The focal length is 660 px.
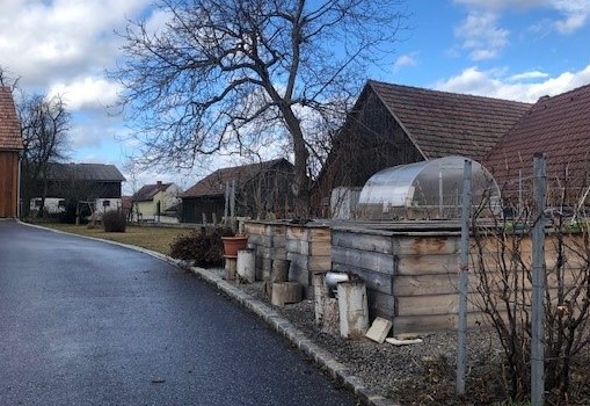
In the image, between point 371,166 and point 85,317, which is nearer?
point 85,317

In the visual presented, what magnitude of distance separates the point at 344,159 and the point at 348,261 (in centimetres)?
1466

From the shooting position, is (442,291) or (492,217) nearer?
(492,217)

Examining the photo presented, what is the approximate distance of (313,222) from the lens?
10690 millimetres

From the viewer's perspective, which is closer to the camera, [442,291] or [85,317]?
[442,291]

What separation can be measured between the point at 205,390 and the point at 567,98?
64.7ft

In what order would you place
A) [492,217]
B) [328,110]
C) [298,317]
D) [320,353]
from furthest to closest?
[328,110] → [298,317] → [320,353] → [492,217]

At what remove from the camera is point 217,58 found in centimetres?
2041

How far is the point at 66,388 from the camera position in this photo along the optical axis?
5399mm

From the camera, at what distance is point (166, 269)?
1416 centimetres

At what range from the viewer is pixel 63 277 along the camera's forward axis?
487 inches

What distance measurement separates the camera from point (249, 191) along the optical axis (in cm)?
1964

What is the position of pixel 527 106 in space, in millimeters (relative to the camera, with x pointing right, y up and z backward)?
(10583, 4394, -29628)

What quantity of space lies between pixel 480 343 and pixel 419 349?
0.67 meters

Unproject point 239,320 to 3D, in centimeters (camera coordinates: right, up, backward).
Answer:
(-70, -149, -842)

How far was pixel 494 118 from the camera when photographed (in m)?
27.0

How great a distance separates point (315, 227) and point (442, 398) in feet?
15.6

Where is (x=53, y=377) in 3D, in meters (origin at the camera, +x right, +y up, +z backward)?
(-2.05, -1.49, -5.71)

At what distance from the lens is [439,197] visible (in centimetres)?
1758

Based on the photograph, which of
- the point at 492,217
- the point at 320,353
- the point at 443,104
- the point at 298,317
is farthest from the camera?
the point at 443,104

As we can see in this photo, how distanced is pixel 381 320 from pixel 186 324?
264cm

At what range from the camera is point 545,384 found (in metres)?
4.46

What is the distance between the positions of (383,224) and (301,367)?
3830 mm
